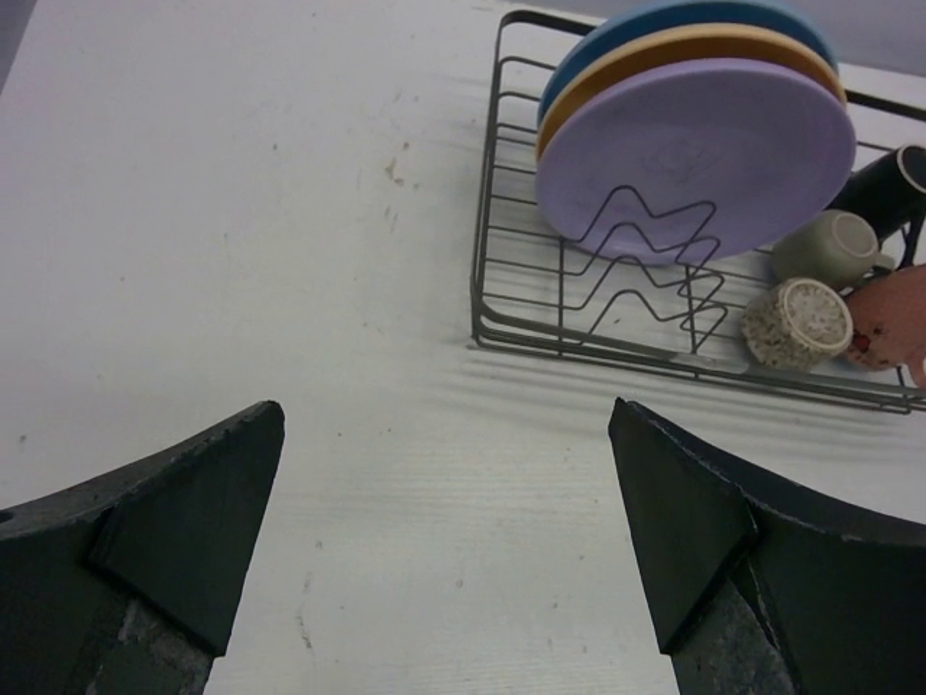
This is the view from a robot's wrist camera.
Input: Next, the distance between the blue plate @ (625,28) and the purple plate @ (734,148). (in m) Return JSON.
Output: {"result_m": 0.099}
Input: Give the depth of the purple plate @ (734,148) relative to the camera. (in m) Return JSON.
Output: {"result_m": 0.350}
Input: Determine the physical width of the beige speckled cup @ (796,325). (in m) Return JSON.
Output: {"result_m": 0.076}
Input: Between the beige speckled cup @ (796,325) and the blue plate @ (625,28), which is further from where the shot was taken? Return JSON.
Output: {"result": "beige speckled cup"}
